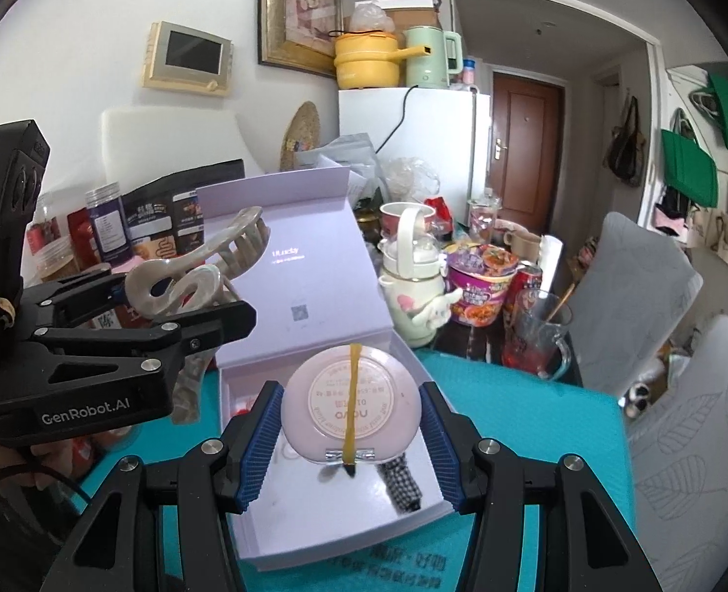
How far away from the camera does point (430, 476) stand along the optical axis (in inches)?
10.12

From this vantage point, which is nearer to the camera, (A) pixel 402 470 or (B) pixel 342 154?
(A) pixel 402 470

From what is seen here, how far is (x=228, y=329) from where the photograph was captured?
128mm

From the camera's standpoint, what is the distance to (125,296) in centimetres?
13.4

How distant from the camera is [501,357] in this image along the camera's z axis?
0.416m

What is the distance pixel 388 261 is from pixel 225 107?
55.5 cm

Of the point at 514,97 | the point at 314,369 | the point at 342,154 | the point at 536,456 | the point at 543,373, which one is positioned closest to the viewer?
the point at 314,369

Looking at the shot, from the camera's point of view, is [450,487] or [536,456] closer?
[450,487]

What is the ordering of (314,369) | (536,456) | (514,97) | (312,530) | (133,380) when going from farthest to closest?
1. (514,97)
2. (536,456)
3. (312,530)
4. (314,369)
5. (133,380)

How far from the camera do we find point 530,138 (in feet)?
9.504

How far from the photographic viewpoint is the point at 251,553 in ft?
0.550

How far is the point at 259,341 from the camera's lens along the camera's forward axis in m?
0.333

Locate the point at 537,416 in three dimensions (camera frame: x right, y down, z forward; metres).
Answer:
(0.212, 0.143, 0.300)

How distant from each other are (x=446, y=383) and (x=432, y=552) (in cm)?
21.1

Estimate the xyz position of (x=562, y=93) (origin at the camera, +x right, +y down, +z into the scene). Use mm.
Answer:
(2364, -2401, 2353)

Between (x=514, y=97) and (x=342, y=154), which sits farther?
(x=514, y=97)

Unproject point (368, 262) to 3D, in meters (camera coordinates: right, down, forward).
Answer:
(0.007, -0.046, 0.407)

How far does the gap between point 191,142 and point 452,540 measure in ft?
2.459

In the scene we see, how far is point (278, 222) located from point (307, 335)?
171mm

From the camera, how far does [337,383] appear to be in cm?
11.4

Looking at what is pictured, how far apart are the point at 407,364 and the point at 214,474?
302mm

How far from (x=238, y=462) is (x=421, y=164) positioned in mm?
725

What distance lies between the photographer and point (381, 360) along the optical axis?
0.392ft
